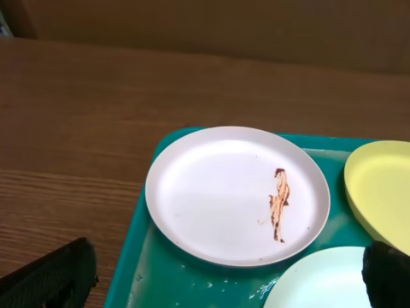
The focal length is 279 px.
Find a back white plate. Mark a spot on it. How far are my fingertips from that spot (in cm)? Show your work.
Where the fingertips would meet: pixel (227, 253), depth ≈ 9.5 cm
Back white plate: pixel (237, 193), depth ≈ 29.5 cm
Ahead = object depth - fingertip depth = 29.5 - 9.5 = 20.0 cm
Right of the fingertips ≈ 0.9 cm
Down from the fingertips ≈ 0.7 cm
Total distance = √(ahead² + right² + down²) = √(20.0² + 0.9² + 0.7²) = 20.0 cm
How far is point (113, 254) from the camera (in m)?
0.239
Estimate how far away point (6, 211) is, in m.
0.264
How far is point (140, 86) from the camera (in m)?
0.465
